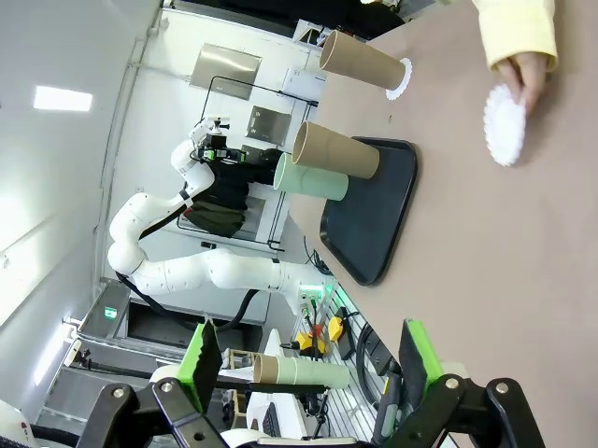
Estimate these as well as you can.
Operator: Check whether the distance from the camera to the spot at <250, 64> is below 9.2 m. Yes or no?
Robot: yes
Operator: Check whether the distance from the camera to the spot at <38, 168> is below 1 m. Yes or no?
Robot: no
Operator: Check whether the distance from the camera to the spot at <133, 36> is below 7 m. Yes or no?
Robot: yes
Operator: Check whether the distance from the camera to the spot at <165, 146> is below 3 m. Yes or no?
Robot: no
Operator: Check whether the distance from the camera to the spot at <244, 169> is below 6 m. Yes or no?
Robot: yes
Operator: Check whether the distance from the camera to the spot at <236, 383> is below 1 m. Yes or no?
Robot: yes
